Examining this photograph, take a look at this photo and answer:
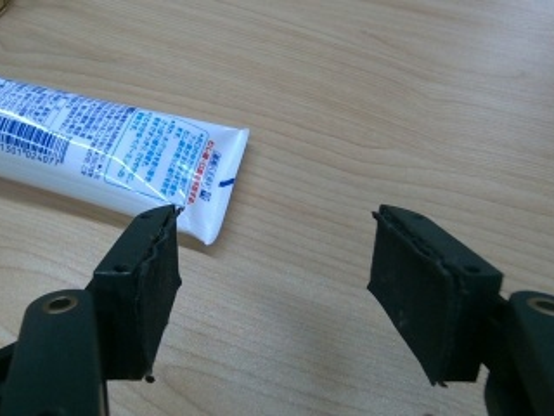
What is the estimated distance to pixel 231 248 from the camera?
0.489 ft

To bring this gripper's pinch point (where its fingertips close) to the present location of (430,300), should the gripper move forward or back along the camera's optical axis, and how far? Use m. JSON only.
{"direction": "back", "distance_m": 0.034}

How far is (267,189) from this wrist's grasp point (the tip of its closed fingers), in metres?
0.056

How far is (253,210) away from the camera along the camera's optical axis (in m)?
0.160

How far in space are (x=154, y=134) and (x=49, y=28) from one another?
141mm

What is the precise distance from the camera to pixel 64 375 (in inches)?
1.90

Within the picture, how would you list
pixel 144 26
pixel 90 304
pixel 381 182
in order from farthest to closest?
pixel 144 26, pixel 381 182, pixel 90 304

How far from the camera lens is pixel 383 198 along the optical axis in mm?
170

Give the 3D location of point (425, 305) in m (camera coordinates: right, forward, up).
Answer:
(0.030, 0.081, -0.020)

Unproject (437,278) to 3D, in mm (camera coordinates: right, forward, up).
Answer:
(31, 76, -14)

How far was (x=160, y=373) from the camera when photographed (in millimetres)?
121

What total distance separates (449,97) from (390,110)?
0.119 ft

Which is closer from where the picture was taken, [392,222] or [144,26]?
[392,222]

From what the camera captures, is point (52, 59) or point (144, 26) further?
point (144, 26)

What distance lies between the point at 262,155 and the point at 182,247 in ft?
0.194

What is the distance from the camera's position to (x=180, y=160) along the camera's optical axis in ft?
0.504

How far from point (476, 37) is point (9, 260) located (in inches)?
11.30

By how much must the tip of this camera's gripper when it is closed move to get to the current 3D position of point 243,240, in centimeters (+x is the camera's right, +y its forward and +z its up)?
(-1.3, 3.9, -0.7)

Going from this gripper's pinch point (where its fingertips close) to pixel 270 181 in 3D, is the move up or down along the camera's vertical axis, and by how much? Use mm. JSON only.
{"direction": "up", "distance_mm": 18}

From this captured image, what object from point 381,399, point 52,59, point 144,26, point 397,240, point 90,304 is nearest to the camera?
point 90,304

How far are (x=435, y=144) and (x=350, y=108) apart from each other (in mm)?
46

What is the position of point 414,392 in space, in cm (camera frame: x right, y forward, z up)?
(4.5, 12.7, -6.1)

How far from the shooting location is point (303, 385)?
124 mm

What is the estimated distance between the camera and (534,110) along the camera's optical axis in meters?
0.213

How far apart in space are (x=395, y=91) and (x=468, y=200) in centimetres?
7.4

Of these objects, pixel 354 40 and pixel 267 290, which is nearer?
pixel 267 290

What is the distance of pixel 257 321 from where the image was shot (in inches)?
5.29
